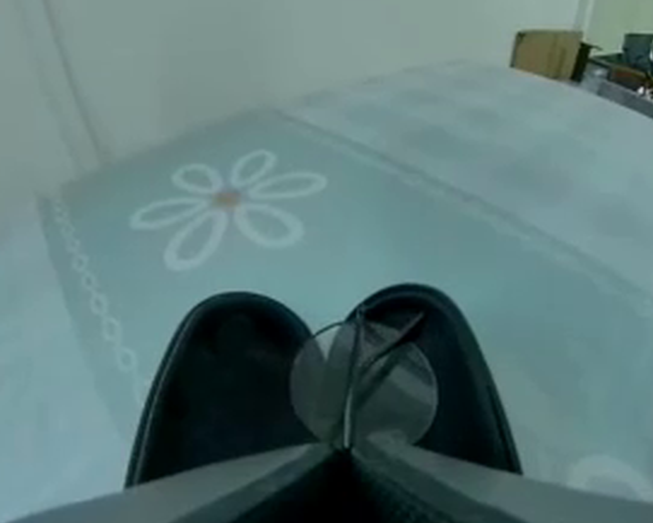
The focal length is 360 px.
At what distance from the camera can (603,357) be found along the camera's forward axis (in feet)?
0.538

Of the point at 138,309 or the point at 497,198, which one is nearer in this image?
the point at 138,309

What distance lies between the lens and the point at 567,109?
0.414 metres

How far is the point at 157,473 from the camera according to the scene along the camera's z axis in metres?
0.107

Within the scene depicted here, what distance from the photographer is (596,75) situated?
4.384 ft

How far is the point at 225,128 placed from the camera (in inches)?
15.18

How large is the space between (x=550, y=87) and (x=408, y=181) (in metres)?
0.391

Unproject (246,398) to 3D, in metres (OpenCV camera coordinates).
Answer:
(-0.033, 0.056, 0.142)

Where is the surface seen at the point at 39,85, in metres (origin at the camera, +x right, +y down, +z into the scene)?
(-0.420, -0.258, 0.426)

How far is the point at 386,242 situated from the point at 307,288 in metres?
0.064

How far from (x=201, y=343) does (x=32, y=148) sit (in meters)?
0.562

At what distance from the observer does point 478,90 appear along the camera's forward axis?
0.454m

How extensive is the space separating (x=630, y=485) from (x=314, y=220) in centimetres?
24.0

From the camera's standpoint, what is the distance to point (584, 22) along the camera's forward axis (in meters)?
1.215

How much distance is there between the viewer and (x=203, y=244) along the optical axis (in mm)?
245

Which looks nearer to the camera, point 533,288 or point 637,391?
point 637,391

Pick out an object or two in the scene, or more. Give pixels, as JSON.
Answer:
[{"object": "glasses", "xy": [353, 377]}]
